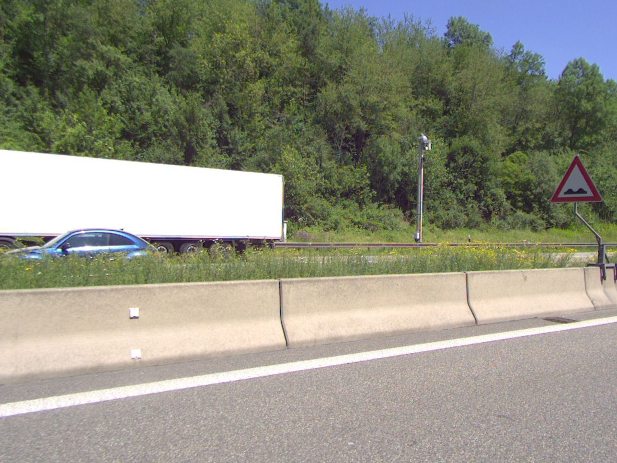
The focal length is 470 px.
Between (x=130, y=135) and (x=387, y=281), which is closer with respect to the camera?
(x=387, y=281)

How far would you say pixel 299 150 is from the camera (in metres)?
42.7

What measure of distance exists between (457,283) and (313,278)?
2.82 metres

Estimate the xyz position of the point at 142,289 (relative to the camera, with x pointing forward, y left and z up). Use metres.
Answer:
(5.15, 1.82, -0.61)

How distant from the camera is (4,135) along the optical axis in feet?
99.5

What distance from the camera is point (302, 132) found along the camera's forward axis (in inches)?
1690

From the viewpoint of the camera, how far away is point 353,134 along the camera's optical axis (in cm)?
5273

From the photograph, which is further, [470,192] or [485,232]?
[470,192]

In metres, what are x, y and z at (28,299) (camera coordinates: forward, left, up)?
(4.64, 2.77, -0.65)

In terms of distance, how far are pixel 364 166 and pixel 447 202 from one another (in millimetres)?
9722

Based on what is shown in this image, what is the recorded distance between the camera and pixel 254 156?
38511 millimetres

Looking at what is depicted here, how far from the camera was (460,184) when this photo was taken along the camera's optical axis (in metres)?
48.0

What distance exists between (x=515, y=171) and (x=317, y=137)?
2674 cm

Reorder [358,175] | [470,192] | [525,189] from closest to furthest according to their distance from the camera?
[358,175] → [470,192] → [525,189]

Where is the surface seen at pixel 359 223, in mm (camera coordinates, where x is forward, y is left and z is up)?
(39127, -4219, 633)

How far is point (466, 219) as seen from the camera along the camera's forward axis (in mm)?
47925

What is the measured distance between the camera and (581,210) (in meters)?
57.3

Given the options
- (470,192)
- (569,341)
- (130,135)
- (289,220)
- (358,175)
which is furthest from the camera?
(470,192)

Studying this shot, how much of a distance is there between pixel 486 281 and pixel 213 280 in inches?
192

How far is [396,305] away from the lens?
7109mm

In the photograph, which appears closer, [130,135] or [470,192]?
[130,135]

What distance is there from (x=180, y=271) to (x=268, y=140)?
36.8 meters

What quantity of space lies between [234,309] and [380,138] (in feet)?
130
